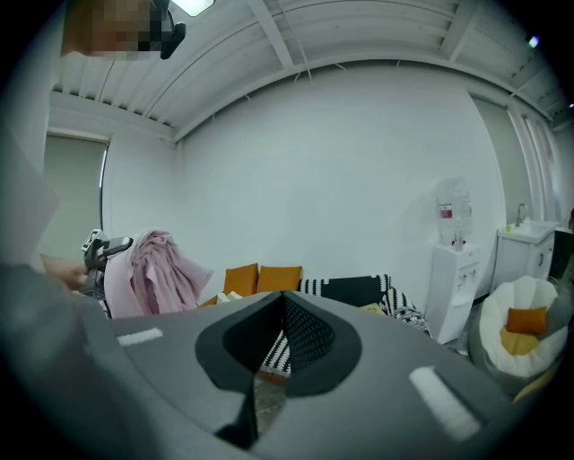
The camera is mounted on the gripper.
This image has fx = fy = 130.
How far from the surface at [256, 257] is the surface at [353, 123] in centimeters? -> 169.9
How far from the surface at [205, 183] is the surface at [324, 151] in centimeters? -> 158.8
How far from the surface at [334, 232] is the surface at [389, 163] in centimeters? -> 79.1
i need the depth for the surface at [387, 268]
Report lengths in centimeters. -> 101.6
What's the distance from my viewpoint to the surface at [256, 257] in centimeters? -> 148.6
What's the depth to the surface at [324, 151] in centimeters? -> 113.7
What depth does the camera see the surface at [389, 163] at in centimeters? -> 94.1
The surface at [205, 183] further away than the surface at [353, 123]? Return a boolean. -> true
